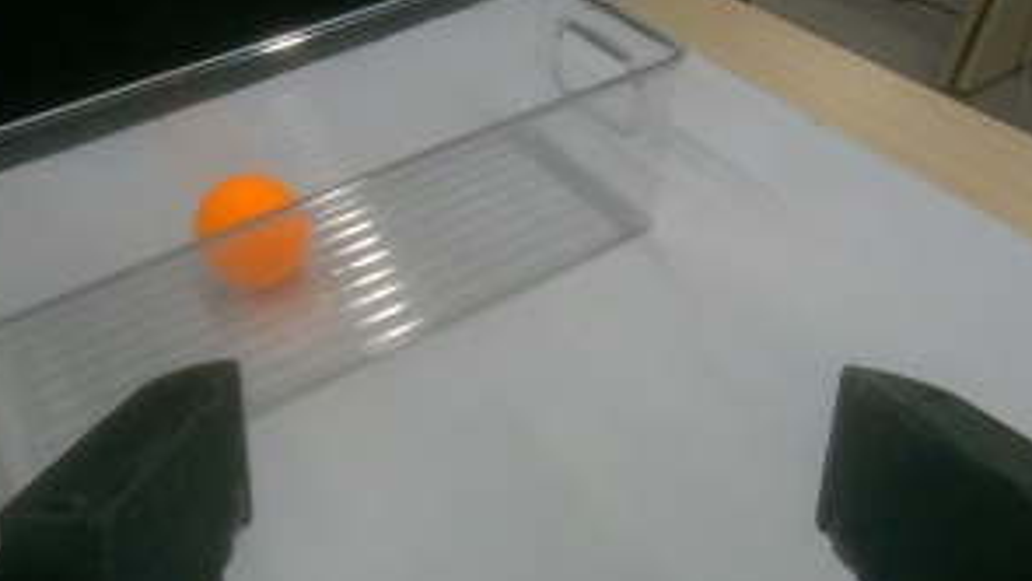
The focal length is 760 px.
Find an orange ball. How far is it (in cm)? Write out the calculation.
Location: (257, 257)
Opposite edges: (205, 254), (286, 213)
Apparent span = sqrt((286 - 205)^2 + (254 - 213)^2) = 91 px
True span ≈ 2.4 cm
Depth = focal length * true span / apparent span = 760 * 2.4 / 91 = 20.0 cm
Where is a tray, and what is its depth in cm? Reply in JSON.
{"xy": [453, 113], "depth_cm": 33.3}
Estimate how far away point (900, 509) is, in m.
0.09
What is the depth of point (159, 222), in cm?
29.3
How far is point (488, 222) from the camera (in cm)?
25.3
